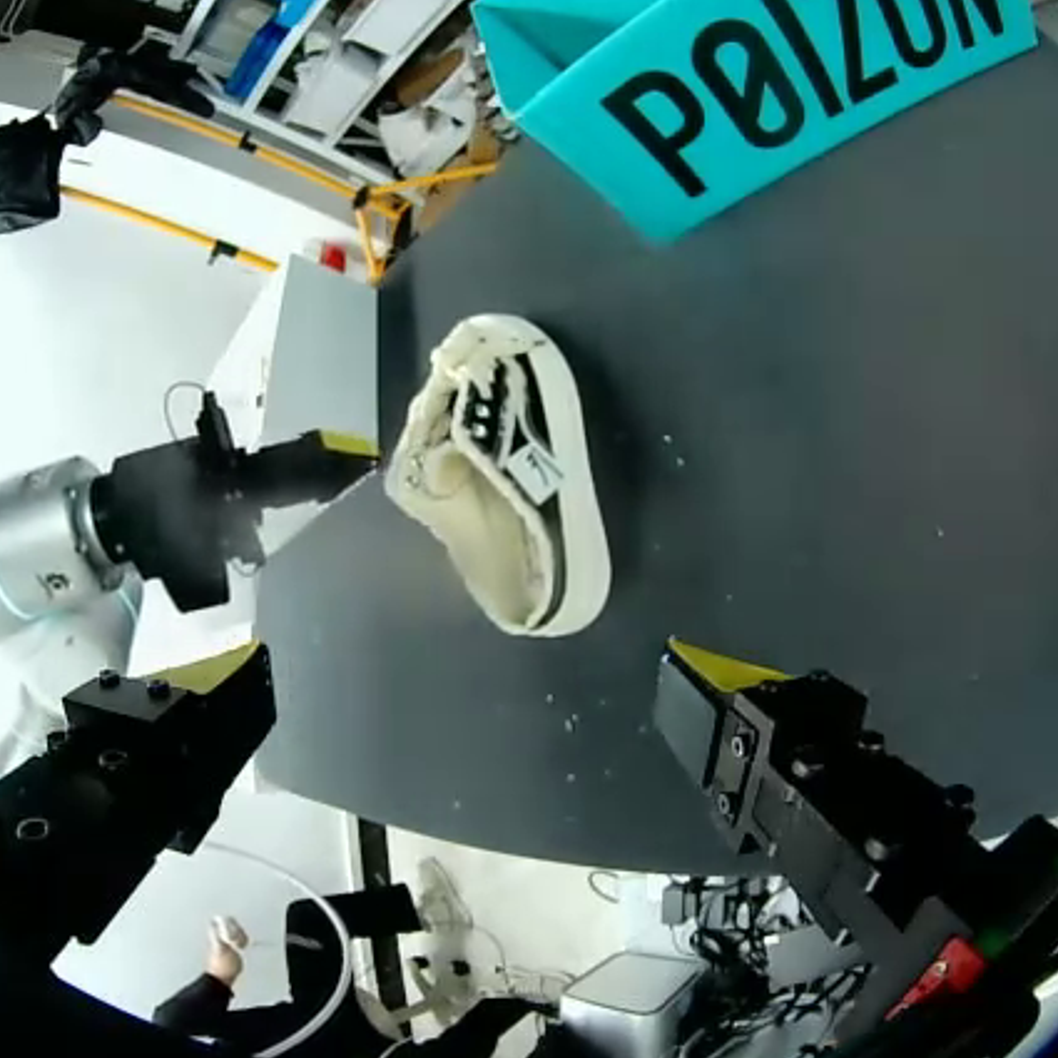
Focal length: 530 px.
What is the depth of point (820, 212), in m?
0.244
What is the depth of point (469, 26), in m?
1.825
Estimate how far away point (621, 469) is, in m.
0.333
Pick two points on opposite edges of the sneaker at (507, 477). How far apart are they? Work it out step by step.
Actual size ≈ 12.8 cm
Edges: (396, 500), (587, 462)
Size in pixels = √((587 - 396)² + (500 - 462)²) = 195 px
